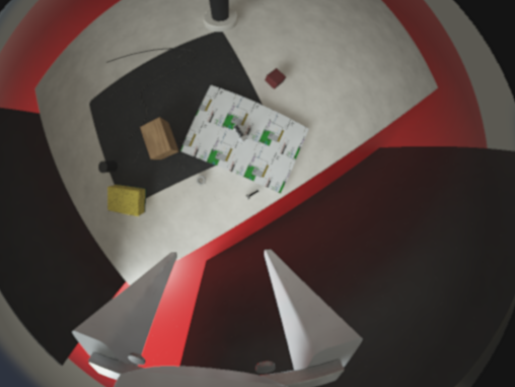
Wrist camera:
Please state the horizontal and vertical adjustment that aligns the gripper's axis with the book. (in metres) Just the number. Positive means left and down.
-0.056, -0.080
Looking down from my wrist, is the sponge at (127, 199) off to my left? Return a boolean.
True
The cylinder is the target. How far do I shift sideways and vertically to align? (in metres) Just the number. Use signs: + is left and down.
0.277, -0.068
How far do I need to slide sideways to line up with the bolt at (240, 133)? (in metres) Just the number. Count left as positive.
-0.029
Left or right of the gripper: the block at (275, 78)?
right
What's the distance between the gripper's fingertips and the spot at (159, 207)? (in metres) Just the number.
0.334
